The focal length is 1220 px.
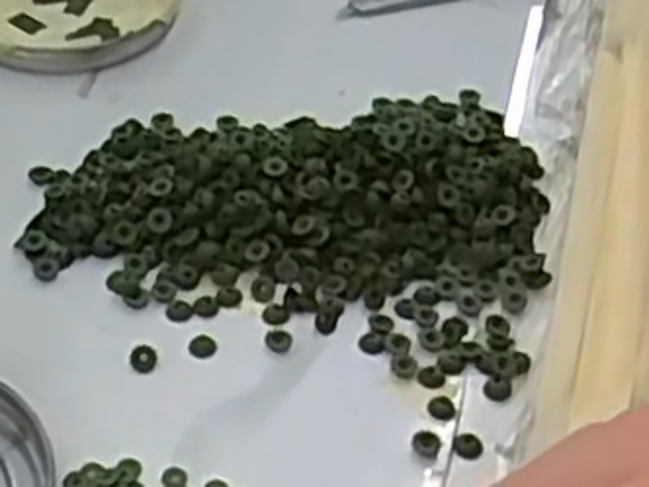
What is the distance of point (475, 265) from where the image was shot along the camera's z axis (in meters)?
0.35

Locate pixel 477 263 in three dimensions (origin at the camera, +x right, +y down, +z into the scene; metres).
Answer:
(0.044, 0.005, 0.351)

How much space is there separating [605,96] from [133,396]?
0.20 meters

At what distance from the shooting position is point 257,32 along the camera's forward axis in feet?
1.63

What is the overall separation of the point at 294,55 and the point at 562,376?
0.739 ft

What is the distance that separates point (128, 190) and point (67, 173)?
0.03 metres

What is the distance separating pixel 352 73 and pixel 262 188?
16.5 centimetres

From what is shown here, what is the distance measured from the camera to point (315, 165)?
0.36 meters

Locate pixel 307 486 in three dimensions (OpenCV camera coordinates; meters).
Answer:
(-0.004, 0.058, 0.294)

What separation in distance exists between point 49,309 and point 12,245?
2.7 centimetres

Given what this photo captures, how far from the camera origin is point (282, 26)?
1.628ft

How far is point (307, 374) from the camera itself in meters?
0.32

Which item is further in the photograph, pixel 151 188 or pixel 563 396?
pixel 151 188

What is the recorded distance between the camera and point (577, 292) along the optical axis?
341 millimetres

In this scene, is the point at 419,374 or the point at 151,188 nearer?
the point at 419,374

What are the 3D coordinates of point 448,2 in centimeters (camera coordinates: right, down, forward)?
(4.8, -9.4, 47.0)

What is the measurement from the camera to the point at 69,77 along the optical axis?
1.342ft

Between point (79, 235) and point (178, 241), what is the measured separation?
0.03 meters

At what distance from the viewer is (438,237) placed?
354 mm

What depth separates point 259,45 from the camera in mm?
500
